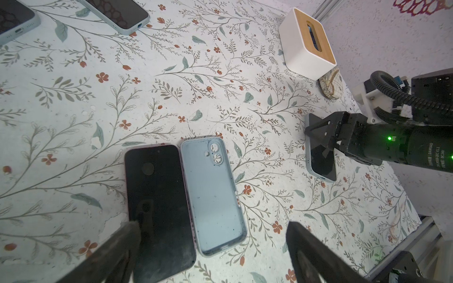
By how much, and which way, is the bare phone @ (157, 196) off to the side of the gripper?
0.070 metres to the left or so.
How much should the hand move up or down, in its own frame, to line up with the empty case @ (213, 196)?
The gripper should go 0.088 metres down.
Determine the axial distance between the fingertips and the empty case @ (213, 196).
Estimated 0.115 metres.
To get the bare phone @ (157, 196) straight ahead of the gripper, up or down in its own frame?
You'd move down.
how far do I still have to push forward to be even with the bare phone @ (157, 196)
Estimated 0.092 metres.
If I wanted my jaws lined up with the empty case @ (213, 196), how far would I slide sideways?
Best guess: 0.002 metres to the right.
